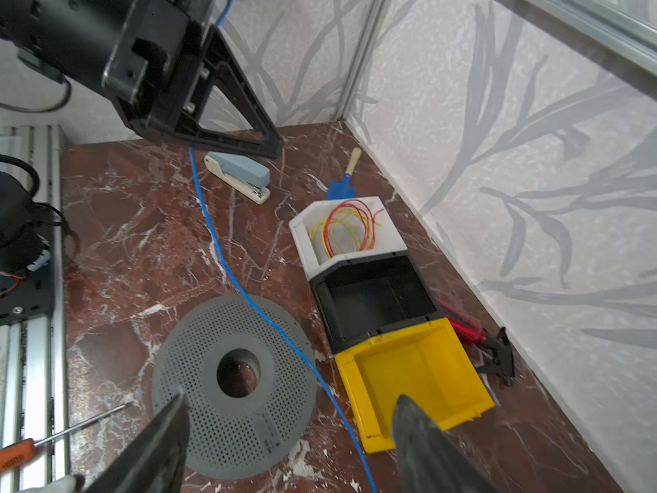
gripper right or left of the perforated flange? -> right
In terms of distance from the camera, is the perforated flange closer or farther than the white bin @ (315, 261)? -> closer
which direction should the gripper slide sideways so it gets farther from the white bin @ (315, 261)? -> left
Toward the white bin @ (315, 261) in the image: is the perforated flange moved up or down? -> up
